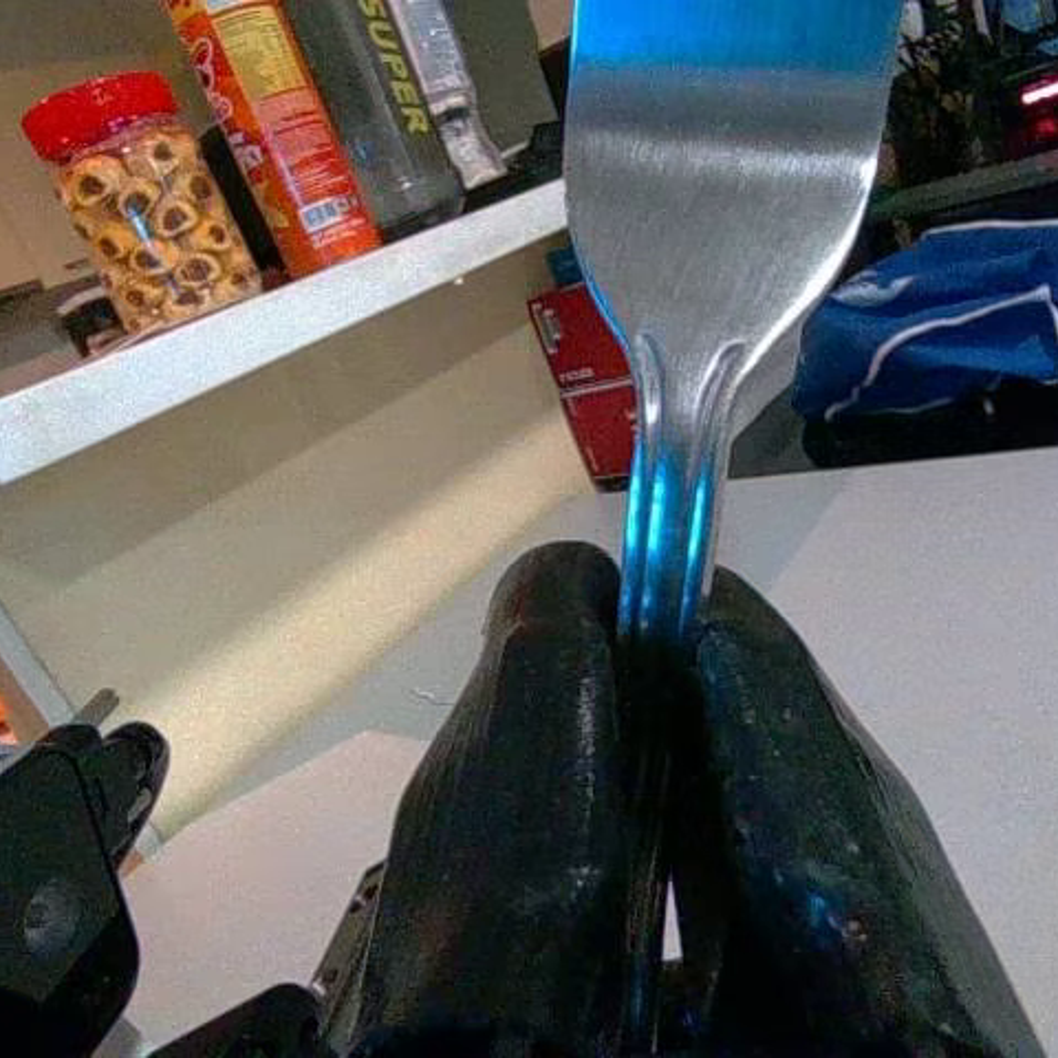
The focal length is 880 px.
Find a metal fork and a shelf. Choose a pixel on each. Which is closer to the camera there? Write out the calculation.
Metal fork: pixel (726, 199), depth ≈ 9.4 cm
Shelf: pixel (276, 320), depth ≈ 48.4 cm
Compare the depths: 9.4 < 48.4
Answer: metal fork
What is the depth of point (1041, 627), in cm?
47.2
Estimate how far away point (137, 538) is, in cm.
62.6
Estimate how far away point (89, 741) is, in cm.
14.4
